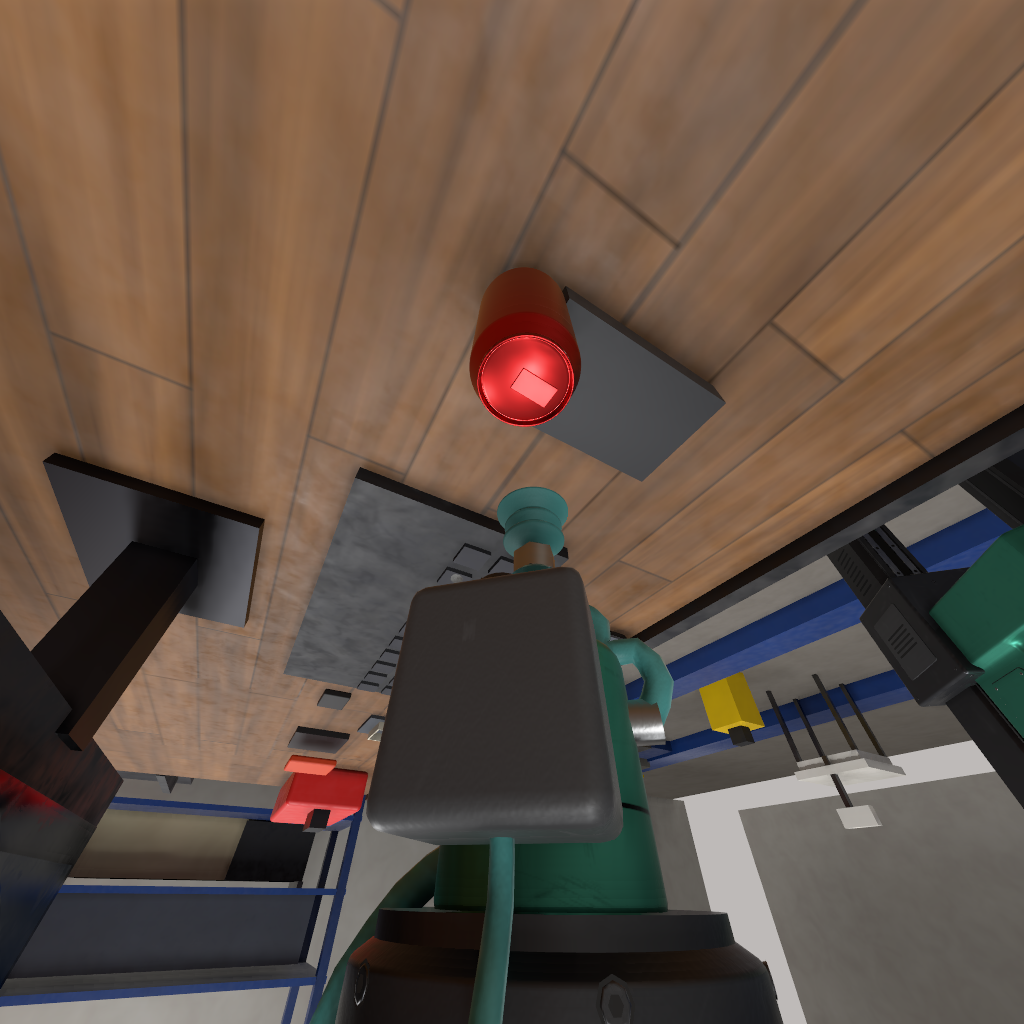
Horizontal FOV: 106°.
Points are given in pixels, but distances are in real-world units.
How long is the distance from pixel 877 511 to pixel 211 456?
2.358 feet

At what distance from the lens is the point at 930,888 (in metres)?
5.382

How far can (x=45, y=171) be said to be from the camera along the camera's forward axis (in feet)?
0.799

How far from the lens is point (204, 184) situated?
248 mm

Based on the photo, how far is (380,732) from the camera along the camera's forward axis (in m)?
1.051

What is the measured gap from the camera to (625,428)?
340 mm

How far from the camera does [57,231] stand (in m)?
0.266

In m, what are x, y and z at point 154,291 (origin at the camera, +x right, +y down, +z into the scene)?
(-0.271, -0.167, 0.292)

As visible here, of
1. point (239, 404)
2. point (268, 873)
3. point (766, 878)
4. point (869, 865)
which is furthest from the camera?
point (766, 878)

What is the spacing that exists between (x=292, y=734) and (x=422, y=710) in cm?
136.7

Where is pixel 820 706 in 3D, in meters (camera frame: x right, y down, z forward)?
(2.606, 1.643, 3.255)

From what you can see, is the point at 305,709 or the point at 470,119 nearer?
the point at 470,119

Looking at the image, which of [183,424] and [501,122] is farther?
[183,424]

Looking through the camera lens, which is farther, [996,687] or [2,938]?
[996,687]

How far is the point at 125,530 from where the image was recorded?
463mm

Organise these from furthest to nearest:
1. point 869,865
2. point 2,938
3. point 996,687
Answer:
point 869,865, point 996,687, point 2,938

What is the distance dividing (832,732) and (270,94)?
229.36 inches

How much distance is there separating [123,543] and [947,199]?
837 mm

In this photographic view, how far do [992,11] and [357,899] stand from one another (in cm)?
633.8

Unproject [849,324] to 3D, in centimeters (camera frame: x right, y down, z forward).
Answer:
(26.7, -14.8, 30.5)

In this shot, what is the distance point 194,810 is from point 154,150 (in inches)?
164.81

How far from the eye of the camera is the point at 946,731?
4024 mm

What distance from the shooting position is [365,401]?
0.356 metres
